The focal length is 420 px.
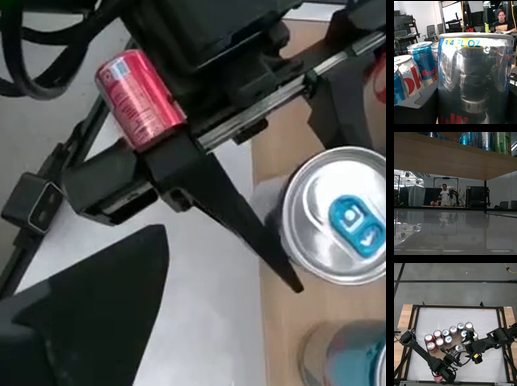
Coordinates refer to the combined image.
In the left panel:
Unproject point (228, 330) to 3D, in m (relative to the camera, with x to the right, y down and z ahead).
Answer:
(0.036, 0.137, 0.426)

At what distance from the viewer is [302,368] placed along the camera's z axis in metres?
0.269

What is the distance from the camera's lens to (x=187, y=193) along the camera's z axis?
0.187 metres

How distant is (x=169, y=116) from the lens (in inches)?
7.26

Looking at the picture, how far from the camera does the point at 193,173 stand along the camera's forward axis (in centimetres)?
18.4

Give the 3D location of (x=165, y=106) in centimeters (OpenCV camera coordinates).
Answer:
(-1.1, -3.8, 18.5)

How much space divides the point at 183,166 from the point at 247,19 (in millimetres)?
65

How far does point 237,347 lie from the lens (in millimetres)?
421

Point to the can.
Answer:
(347, 219)

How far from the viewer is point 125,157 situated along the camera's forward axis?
186 millimetres

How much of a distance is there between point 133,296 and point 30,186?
358mm

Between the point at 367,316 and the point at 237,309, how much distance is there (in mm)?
169

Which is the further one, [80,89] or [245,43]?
[80,89]

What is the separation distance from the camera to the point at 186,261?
447mm

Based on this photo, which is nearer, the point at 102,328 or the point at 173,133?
the point at 102,328

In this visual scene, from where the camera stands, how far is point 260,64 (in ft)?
0.605

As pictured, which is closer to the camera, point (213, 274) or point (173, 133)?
point (173, 133)

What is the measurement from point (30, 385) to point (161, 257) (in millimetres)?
44
